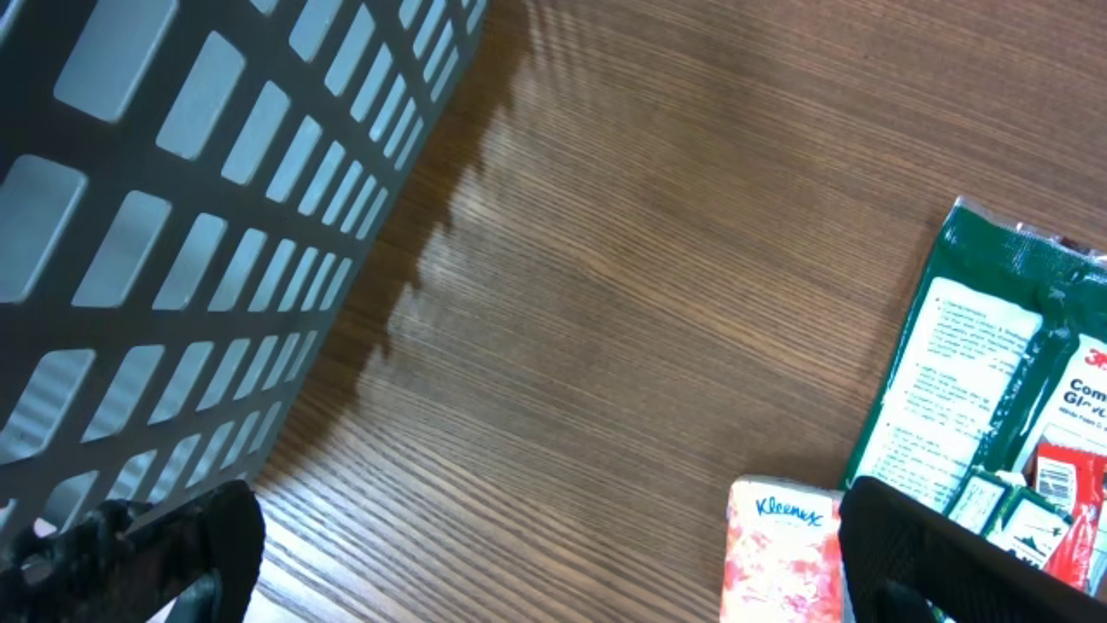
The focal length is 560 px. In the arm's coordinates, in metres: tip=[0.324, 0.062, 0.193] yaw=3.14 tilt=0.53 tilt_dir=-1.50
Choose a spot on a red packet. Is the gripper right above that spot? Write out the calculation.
Red packet: pixel (1069, 468)
Going straight down, the gripper lands at: (570, 405)
Gap right in the image ≈ 0.240 m
Gap up in the image ≈ -0.026 m
Image right, in the arm's axes = (cos(yaw), sin(yaw)) = (cos(3.14), sin(3.14)) = (-1.000, 0.002)
Image up, in the arm's axes = (-sin(yaw), cos(yaw)) = (-0.002, -1.000)
Move = gap right · image right + gap up · image up = 0.240 · (-1.000, 0.002) + (-0.026) · (-0.002, -1.000) = (-0.240, 0.026) m
Goal = tip + move = (0.324, 0.062) + (-0.240, 0.026) = (0.084, 0.088) m
Length of the move = √((-0.240)² + 0.026²) = 0.241 m
Lined up (within 0.02 m)? 0.241 ≥ 0.02, so no
